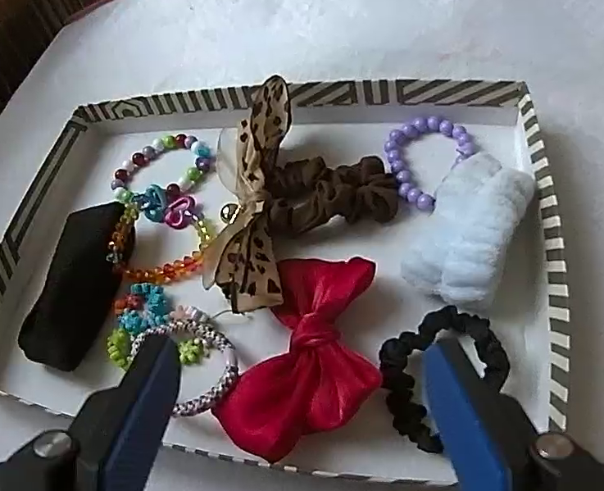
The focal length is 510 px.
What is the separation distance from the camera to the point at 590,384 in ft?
0.679

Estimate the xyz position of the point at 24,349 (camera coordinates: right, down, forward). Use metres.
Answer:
(-0.166, 0.065, 0.267)

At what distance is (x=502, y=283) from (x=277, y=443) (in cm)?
13.7

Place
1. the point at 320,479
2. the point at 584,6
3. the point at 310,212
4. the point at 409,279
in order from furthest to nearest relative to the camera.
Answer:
1. the point at 584,6
2. the point at 310,212
3. the point at 409,279
4. the point at 320,479

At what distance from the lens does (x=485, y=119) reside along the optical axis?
301mm

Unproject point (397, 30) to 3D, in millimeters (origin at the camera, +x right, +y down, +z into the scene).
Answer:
(69, -153, 333)

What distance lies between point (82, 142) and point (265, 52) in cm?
16.1

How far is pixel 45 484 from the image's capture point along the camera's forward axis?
6.7cm

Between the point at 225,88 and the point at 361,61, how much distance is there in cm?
9.8

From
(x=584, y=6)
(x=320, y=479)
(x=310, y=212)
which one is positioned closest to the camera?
(x=320, y=479)

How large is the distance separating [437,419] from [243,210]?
0.658ft

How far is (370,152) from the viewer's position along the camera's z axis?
1.024 ft

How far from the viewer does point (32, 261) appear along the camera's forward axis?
1.037 ft

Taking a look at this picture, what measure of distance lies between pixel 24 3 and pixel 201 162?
0.450 meters

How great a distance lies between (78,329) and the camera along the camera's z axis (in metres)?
0.261

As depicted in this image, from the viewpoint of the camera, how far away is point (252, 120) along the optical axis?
0.974ft

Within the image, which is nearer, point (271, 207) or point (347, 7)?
point (271, 207)

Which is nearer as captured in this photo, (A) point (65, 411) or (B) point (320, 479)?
(B) point (320, 479)

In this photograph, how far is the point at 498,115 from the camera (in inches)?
11.66

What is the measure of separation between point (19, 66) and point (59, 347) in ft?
1.588

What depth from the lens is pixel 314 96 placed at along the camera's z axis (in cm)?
31.7

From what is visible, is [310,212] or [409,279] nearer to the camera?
[409,279]

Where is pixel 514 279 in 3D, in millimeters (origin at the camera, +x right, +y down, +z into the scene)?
(109, 19, 243)
